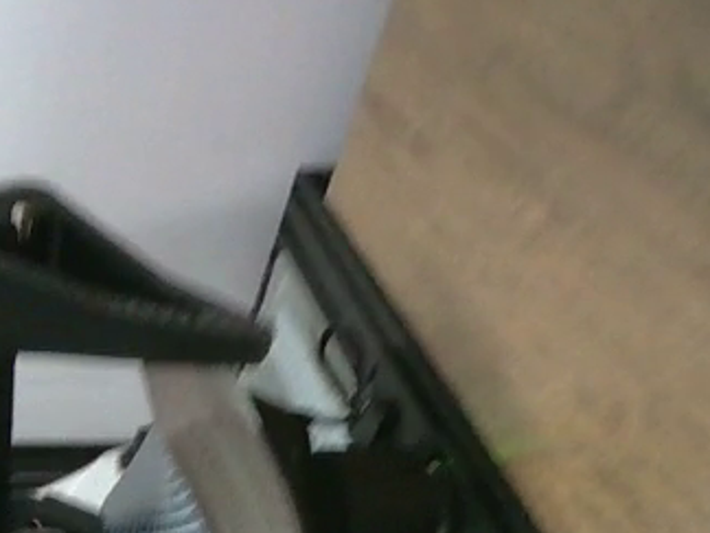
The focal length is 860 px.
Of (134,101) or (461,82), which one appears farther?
(134,101)

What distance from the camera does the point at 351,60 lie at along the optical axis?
2.070 feet

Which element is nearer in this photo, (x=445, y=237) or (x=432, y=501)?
(x=432, y=501)

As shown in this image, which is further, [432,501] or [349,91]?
[349,91]

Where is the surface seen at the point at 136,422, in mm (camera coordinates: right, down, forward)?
(-191, 137, 762)

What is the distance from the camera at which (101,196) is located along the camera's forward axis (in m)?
0.625

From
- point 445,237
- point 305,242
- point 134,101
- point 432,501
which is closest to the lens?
point 432,501

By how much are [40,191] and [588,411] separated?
24.1cm

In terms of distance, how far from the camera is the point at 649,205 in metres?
0.333

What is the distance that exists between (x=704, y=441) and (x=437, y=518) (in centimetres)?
15.5

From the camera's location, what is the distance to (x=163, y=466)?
155mm

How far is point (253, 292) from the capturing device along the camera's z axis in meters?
0.718

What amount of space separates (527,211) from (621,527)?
14.9cm

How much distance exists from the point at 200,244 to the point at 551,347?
14.42 inches

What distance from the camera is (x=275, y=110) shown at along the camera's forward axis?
63.3cm

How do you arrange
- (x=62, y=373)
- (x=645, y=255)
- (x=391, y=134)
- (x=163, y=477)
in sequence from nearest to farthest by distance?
(x=163, y=477) → (x=645, y=255) → (x=391, y=134) → (x=62, y=373)

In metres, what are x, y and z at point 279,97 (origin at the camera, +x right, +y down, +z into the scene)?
(-0.055, -0.123, 0.628)

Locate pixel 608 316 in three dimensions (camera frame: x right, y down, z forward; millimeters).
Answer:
(104, 21, 348)

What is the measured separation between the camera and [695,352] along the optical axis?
0.306 metres

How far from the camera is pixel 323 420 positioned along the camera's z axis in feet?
1.843

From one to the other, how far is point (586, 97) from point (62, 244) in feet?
0.822

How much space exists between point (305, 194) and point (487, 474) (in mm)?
302

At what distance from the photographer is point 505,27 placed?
0.434 m
